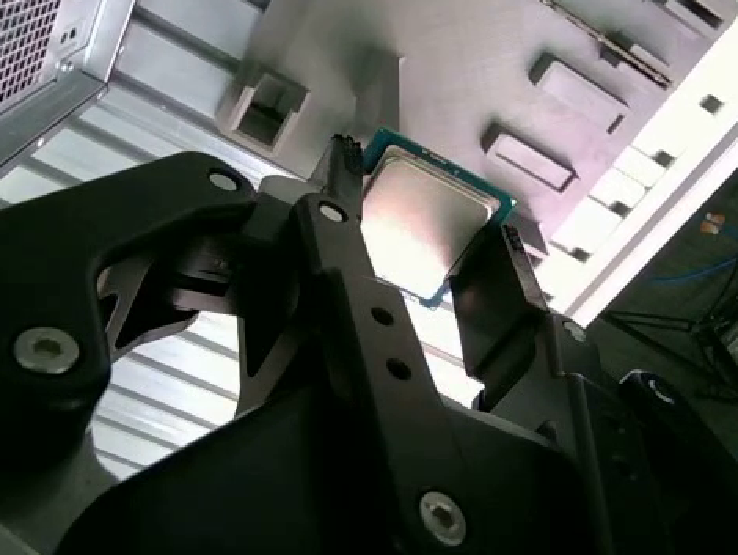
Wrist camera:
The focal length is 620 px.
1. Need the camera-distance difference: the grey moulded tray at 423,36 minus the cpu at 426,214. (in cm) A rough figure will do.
18
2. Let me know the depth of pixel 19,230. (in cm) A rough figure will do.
8
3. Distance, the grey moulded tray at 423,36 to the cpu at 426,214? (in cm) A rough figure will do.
21
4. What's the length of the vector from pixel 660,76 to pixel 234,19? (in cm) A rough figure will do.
23
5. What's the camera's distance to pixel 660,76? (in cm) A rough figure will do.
32
